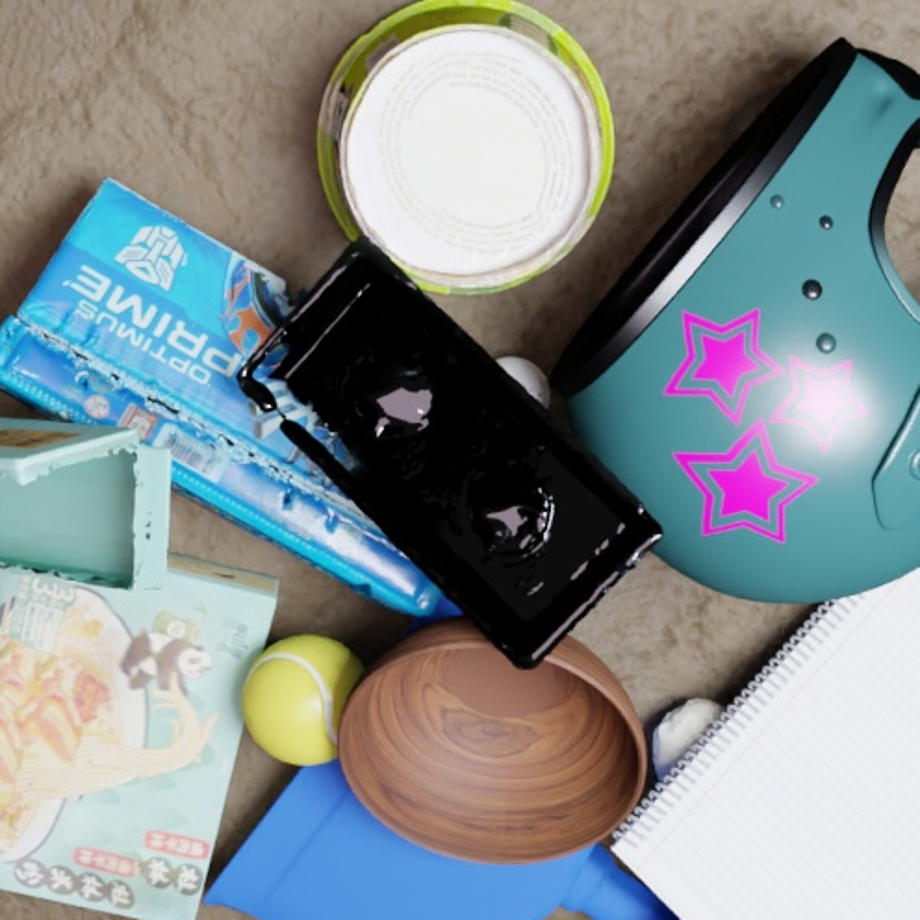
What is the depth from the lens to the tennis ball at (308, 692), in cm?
85.6
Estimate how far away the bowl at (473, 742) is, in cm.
83.2
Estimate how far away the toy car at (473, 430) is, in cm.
78.1
